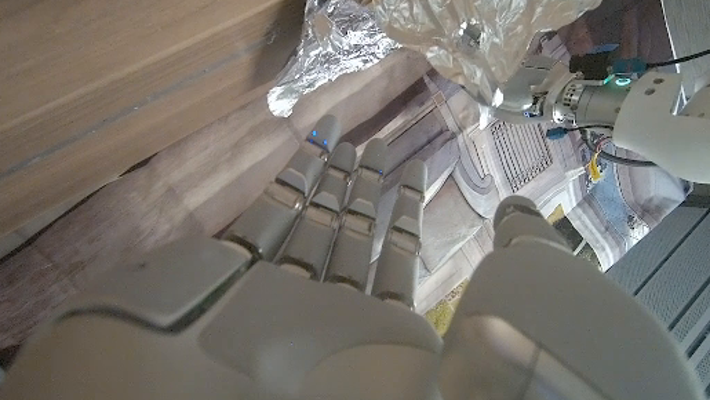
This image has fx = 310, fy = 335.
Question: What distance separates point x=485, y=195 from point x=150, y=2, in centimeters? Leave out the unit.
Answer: 74.2

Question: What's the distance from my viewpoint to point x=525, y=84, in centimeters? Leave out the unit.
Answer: 38.5

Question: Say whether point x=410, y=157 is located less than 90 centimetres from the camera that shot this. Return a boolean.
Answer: true

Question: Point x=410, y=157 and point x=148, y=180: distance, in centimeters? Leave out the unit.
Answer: 51.0

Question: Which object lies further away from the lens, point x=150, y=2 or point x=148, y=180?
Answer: point x=148, y=180

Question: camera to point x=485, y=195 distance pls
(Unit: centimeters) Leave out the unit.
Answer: 77.0

